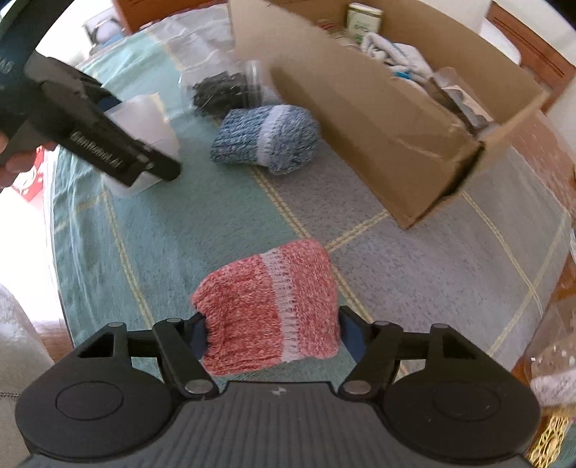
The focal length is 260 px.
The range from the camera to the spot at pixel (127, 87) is 276 millimeters.
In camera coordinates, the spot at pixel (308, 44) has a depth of 146 millimeters.
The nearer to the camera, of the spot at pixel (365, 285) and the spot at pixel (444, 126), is the spot at pixel (444, 126).
